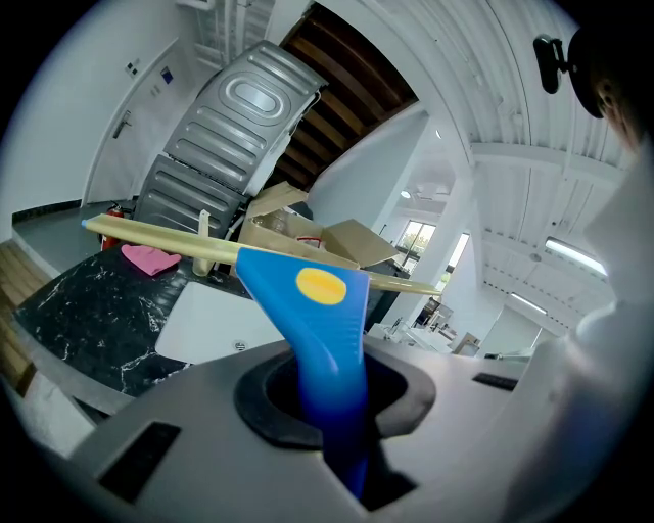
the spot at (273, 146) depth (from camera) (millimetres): 659
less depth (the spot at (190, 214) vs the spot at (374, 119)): spot at (190, 214)
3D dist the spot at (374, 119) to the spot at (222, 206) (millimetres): 1661
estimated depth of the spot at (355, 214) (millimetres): 1257
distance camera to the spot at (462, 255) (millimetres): 4907
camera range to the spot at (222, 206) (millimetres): 636
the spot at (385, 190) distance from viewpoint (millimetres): 1073
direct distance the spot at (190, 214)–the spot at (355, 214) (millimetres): 1130
